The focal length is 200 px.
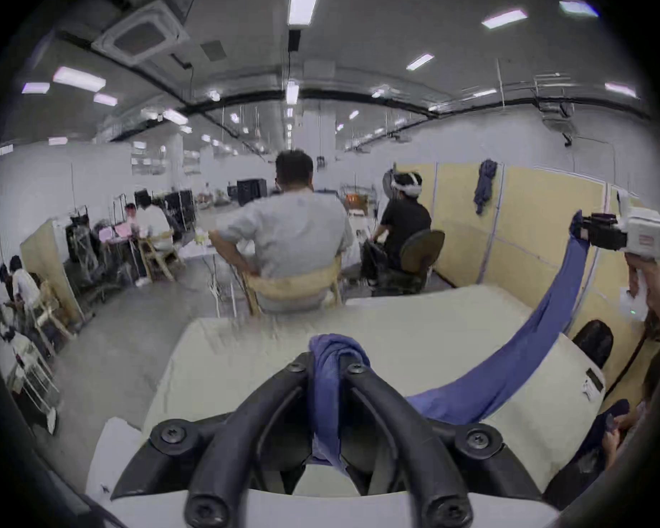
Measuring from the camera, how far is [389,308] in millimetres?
1021

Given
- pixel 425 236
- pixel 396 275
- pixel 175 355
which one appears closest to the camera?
pixel 175 355

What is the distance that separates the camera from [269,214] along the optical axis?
2.705 ft

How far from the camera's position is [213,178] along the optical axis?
21.017 ft

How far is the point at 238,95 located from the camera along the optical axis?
4.014 m

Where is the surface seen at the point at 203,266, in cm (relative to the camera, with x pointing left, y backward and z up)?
(197.3, -279.1, -3.7)

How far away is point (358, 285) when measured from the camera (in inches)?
85.17

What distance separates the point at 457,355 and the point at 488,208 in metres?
1.523

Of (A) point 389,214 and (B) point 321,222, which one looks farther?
(A) point 389,214

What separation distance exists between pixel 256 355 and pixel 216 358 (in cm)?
17.7

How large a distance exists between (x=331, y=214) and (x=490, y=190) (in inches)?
62.38

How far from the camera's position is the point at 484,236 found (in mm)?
1561

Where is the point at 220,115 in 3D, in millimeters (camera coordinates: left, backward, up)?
(3949, -5424, 5374)

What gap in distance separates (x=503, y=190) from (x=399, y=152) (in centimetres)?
773.1

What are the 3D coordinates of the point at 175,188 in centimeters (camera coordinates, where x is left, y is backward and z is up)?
(568.5, -575.6, 277.4)

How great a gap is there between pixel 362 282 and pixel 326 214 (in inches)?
55.08

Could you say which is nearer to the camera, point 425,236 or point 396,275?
point 425,236

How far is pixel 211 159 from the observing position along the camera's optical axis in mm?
6106

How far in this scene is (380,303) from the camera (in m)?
1.070

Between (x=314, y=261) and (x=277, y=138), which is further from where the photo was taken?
(x=277, y=138)

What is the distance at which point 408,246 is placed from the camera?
142.2cm

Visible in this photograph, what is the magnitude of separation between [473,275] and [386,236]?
1.037 m

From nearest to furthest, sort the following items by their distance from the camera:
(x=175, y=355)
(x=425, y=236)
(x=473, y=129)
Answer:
(x=175, y=355)
(x=425, y=236)
(x=473, y=129)
